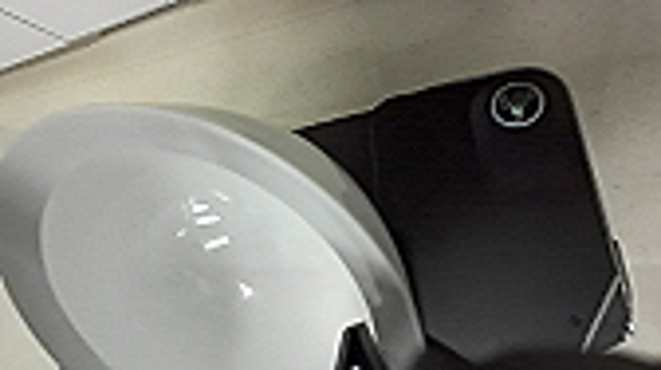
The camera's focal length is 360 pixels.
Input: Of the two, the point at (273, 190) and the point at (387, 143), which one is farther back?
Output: the point at (387, 143)
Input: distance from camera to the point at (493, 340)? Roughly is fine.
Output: 14 inches
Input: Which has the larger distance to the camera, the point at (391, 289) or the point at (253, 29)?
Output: the point at (253, 29)
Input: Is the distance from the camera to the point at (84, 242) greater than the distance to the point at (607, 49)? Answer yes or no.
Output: no
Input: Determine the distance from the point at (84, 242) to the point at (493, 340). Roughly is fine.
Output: 15 inches
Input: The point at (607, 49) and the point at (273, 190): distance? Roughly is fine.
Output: 28 inches
